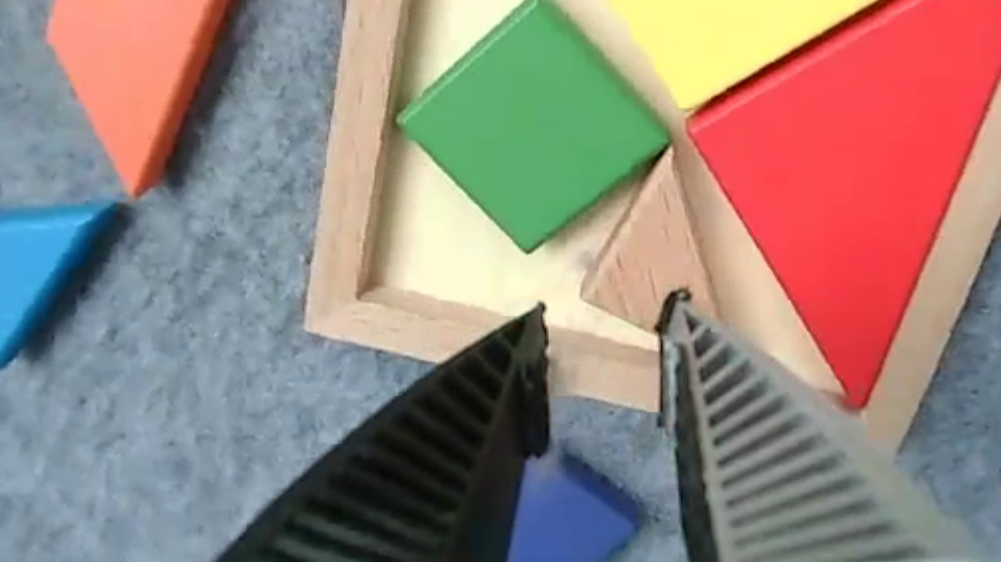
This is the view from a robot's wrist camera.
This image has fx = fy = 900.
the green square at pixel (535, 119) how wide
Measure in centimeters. 3.5 centimeters
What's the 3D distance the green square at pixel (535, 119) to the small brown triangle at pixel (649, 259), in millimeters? 32 millimeters
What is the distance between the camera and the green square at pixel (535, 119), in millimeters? 160 millimeters
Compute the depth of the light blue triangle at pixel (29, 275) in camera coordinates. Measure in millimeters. 179 millimeters
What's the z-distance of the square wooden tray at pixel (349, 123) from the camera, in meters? 0.166 meters
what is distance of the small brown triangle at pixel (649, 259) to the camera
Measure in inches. 6.3 inches
